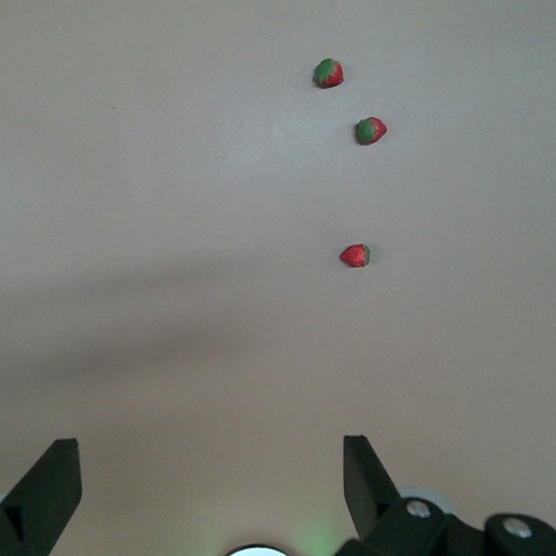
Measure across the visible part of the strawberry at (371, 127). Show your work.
True size ~ 3.6 cm
Endpoints: (358, 141), (379, 120)
Apparent size = sqrt((379 - 358)**2 + (141 - 120)**2) = 30 px
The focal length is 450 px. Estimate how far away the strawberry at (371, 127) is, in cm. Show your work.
Depth = focal length * true size / apparent size = 450 * 3.6 / 30 = 54.0 cm
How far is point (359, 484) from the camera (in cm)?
12.7
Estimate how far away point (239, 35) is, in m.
0.56
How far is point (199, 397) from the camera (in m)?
0.66
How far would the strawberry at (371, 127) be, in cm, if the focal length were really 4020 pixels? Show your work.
Depth = focal length * true size / apparent size = 4020 * 3.6 / 30 = 482.4 cm
